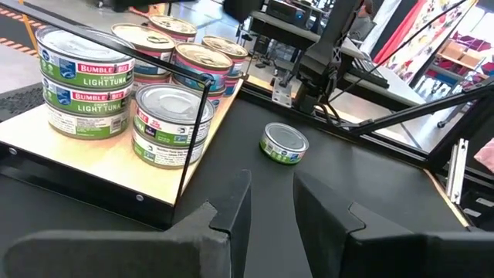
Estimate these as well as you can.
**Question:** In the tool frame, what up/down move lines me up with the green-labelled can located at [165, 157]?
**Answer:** The up/down move of the end effector in its own frame that lines it up with the green-labelled can located at [165, 157] is 5.1 cm down.

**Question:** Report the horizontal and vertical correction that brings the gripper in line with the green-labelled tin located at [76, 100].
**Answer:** Jog 17.9 cm left and 1.0 cm up.

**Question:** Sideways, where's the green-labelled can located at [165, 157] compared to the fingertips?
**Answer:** For the green-labelled can located at [165, 157]: 10.0 cm left.

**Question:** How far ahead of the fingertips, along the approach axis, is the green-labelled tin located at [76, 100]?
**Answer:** That'd be 14.3 cm.

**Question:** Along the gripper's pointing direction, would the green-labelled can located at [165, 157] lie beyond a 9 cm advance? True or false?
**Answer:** True.

